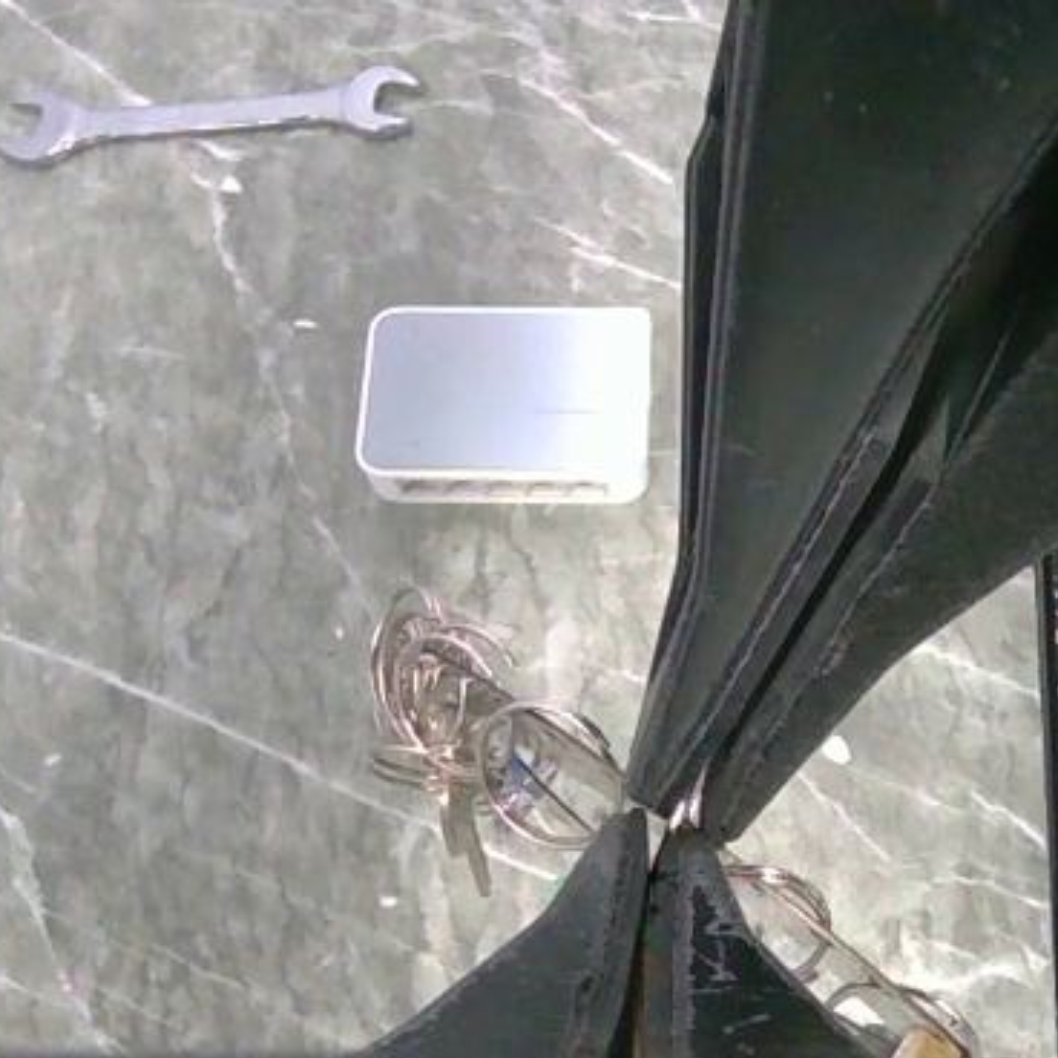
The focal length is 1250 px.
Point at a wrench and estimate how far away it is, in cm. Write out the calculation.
Position in the image: (70, 127)
Endpoints: (31, 130), (378, 105)
Span in pixels = √((378 − 31)² + (130 − 105)²) = 348 px
Real span ≈ 14.4 cm
Distance = focal length × real span ÷ span in pixels = 1250 × 14.4 ÷ 348 = 51.7 cm
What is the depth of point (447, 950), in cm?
41.4
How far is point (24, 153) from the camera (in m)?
0.502
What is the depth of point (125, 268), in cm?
48.9
